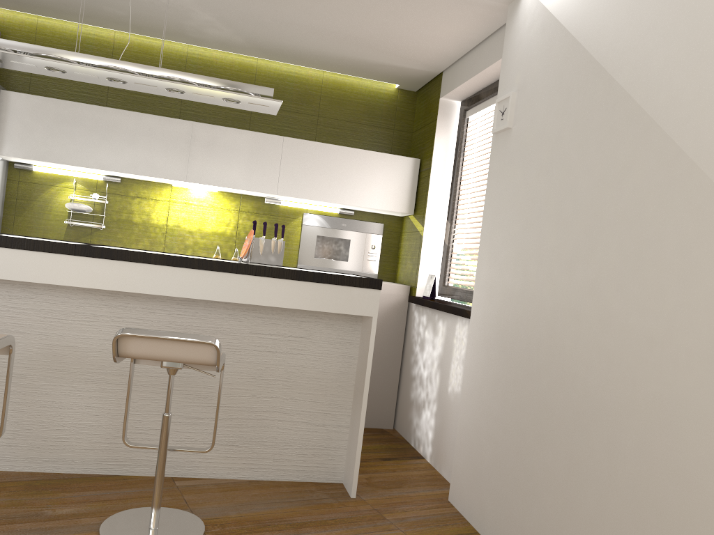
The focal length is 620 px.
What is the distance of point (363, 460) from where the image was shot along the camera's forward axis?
3.81 metres

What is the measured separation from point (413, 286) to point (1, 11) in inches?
139

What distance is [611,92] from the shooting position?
91.3 inches

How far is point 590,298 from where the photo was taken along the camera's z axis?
229 cm

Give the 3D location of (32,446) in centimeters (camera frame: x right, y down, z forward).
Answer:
(-158, 87, 301)

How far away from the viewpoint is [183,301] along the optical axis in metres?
3.15

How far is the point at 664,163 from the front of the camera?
1993 mm

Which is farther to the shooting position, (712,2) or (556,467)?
(556,467)

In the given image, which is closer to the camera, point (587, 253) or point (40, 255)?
point (587, 253)

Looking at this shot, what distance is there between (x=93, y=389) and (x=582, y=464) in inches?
90.0

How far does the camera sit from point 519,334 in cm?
278

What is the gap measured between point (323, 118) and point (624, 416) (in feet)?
11.5

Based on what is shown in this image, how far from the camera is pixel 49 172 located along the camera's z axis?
4441 mm

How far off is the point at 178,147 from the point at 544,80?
2.60m

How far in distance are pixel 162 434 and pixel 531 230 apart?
1817mm

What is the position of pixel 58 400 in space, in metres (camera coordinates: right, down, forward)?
(-1.47, 0.66, 3.03)

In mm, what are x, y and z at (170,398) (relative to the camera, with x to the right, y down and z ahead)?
(-770, 543, 2553)

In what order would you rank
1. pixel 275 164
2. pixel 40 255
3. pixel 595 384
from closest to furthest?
pixel 595 384, pixel 40 255, pixel 275 164

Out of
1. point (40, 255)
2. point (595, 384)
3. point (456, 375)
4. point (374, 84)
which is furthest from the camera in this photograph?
point (374, 84)

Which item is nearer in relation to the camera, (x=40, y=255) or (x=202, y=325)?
(x=40, y=255)

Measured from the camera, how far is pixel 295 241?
16.0ft

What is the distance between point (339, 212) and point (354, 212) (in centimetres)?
13

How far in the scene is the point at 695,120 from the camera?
1.88 meters
